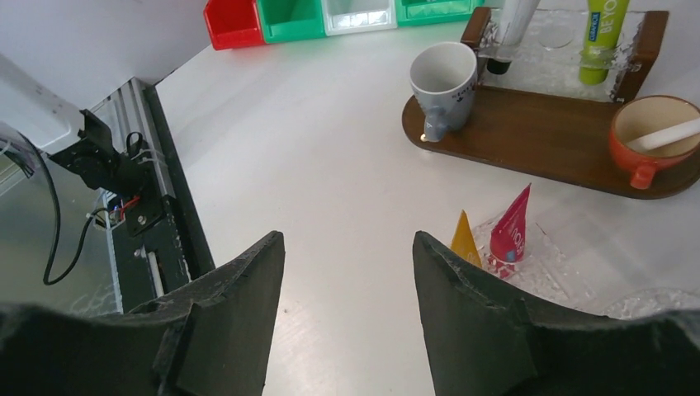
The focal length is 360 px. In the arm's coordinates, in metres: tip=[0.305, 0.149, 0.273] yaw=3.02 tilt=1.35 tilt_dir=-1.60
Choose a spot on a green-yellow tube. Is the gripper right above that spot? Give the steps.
Green-yellow tube: at (611, 21)
Going straight down, the gripper lands at: (441, 315)
Error right in the image ≈ 0.201 m
Error up in the image ≈ 0.251 m
Image right, in the arm's axes = (cos(yaw), sin(yaw)) = (cos(3.02), sin(3.02)) = (-0.993, 0.121)
Image up, in the arm's axes = (-sin(yaw), cos(yaw)) = (-0.121, -0.993)
Move = error right × image right + error up × image up = 0.201 × (-0.993, 0.121) + 0.251 × (-0.121, -0.993) = (-0.230, -0.225) m
Target = tip + move = (0.305, 0.149) + (-0.230, -0.225) = (0.075, -0.076) m
Length of the move = √((-0.230)² + (-0.225)²) = 0.322 m
Lined up (within 0.02 m)? 0.322 ≥ 0.02, so no
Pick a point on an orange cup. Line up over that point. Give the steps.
Orange cup: at (652, 113)
Going straight down, the gripper lands at: (441, 315)
Error right in the image ≈ 0.214 m
Error up in the image ≈ 0.157 m
Image right, in the arm's axes = (cos(yaw), sin(yaw)) = (cos(3.02), sin(3.02)) = (-0.993, 0.121)
Image up, in the arm's axes = (-sin(yaw), cos(yaw)) = (-0.121, -0.993)
Move = error right × image right + error up × image up = 0.214 × (-0.993, 0.121) + 0.157 × (-0.121, -0.993) = (-0.231, -0.130) m
Target = tip + move = (0.305, 0.149) + (-0.231, -0.130) = (0.074, 0.019) m
Length of the move = √((-0.231)² + (-0.130)²) = 0.265 m
Already lined up (within 0.02 m)? 0.265 ≥ 0.02, so no
